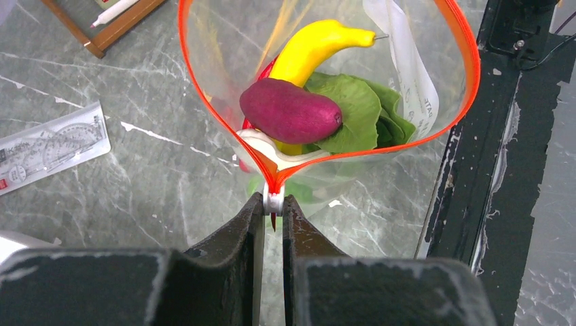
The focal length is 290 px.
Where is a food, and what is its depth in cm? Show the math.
Location: (297, 115)
Edges: (279, 140), (299, 87)
Span in the image = sqrt((299 - 279)**2 + (140 - 87)**2) = 57 px
Actual span ~ 4.3 cm
Distance = focal length * actual span / span in the image = 290 * 4.3 / 57 = 21.9 cm
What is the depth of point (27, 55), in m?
0.453
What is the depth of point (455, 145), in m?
0.376
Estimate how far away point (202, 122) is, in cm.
40.7
